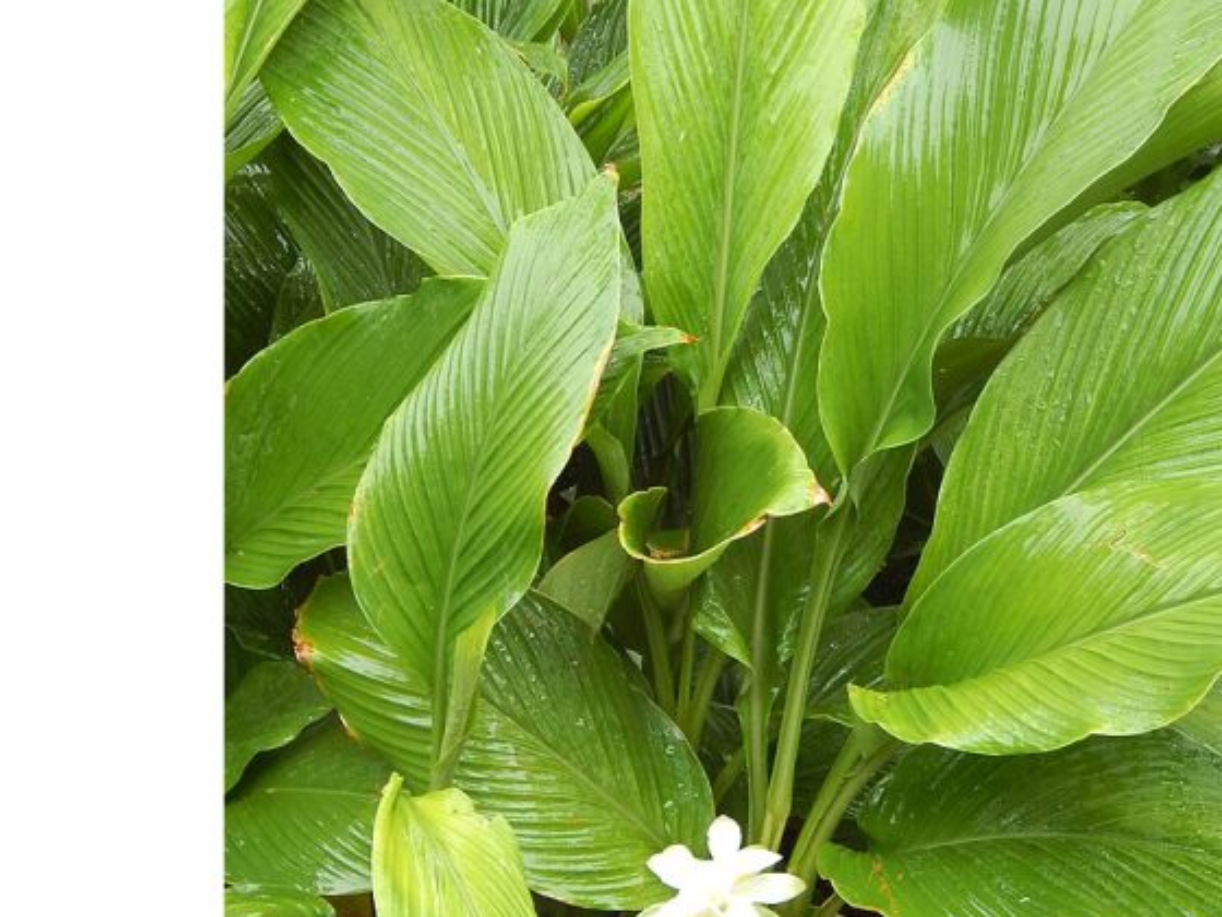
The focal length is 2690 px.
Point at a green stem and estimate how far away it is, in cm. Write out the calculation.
Position in the image: (804, 673)
Edges: (769, 843), (843, 503)
Size in pixels = √((843 - 769)² + (843 - 503)²) = 348 px
Actual size ≈ 22.6 cm
Distance = focal length × actual size / size in pixels = 2690 × 22.6 / 348 = 174.7 cm
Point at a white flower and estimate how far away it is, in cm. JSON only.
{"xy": [716, 896], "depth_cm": 160.4}
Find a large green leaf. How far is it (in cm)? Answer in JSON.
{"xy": [1103, 75], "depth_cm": 170.3}
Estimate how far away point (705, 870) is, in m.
1.600
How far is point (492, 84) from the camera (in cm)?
178.1
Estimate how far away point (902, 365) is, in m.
1.703
